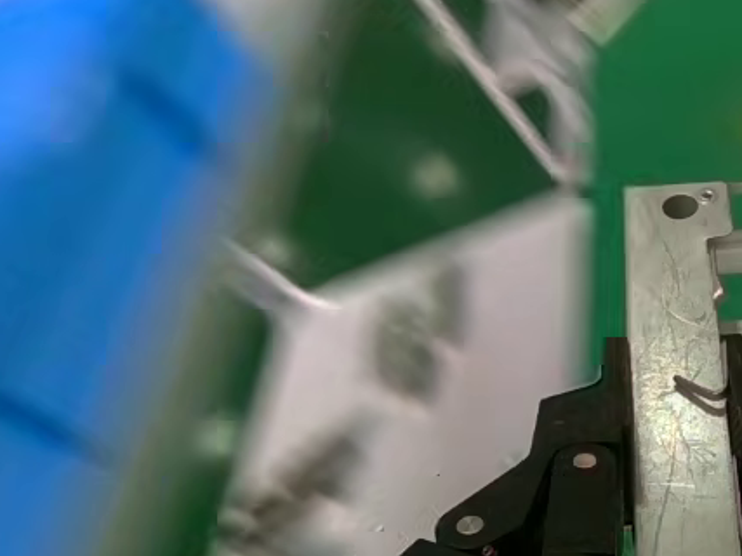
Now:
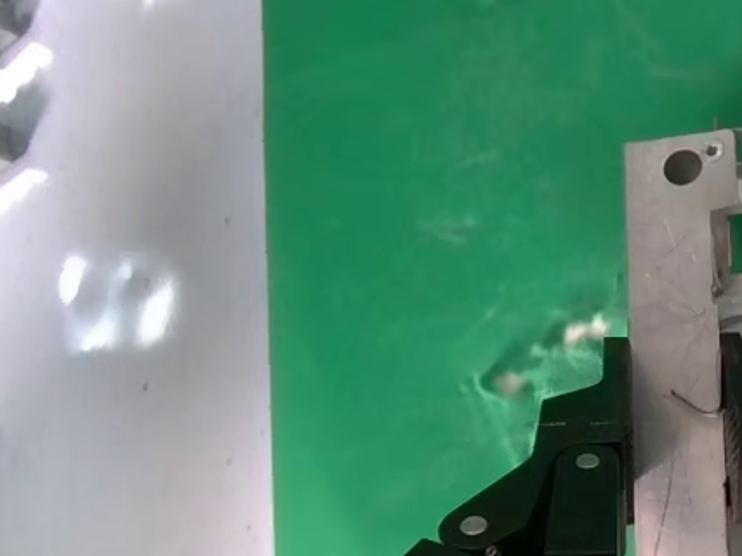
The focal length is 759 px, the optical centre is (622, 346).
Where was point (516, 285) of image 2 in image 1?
out of view
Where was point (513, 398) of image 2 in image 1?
out of view
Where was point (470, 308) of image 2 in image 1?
out of view
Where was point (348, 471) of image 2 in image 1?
out of view
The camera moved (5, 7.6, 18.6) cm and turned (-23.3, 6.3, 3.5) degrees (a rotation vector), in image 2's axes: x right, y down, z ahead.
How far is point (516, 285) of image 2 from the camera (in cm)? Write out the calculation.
In image 1: out of view, so can't triangulate
Estimated depth ≈ 20.6 cm
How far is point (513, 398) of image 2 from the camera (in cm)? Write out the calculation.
In image 1: out of view, so can't triangulate
Estimated depth ≈ 20.0 cm
